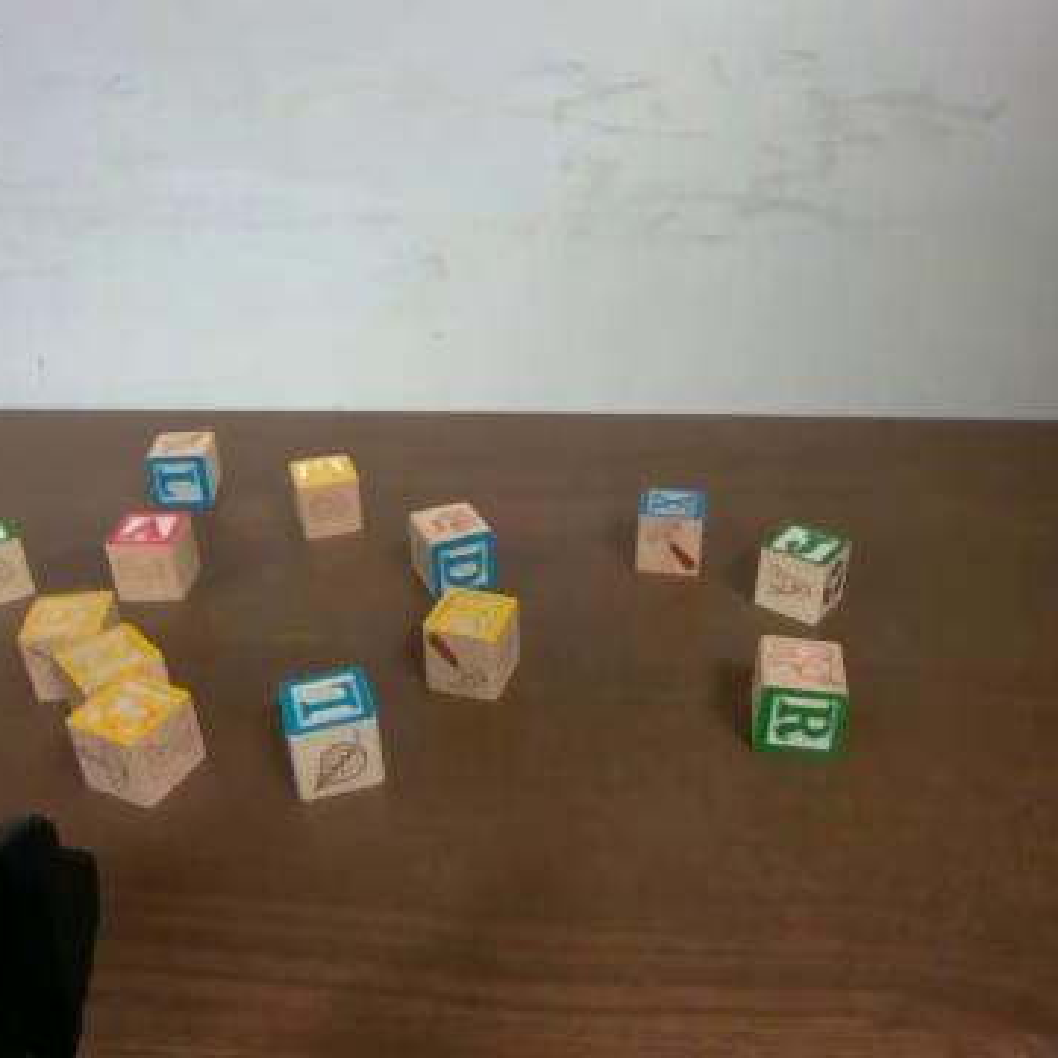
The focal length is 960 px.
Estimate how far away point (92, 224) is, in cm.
58.0
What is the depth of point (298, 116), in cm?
54.5
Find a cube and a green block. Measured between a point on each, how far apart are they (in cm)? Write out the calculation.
Cube: at (136, 736), depth: about 31.7 cm
Green block: at (800, 718), depth: about 33.9 cm
Offset across the image: about 22.8 cm
Depth offset = 33.9 - 31.7 = 2.2 cm
Straight-line distance = sqrt(offset across the image^2 + depth offset^2) = sqrt(22.8^2 + 2.2^2) = 22.9 cm
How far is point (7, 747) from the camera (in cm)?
35.5
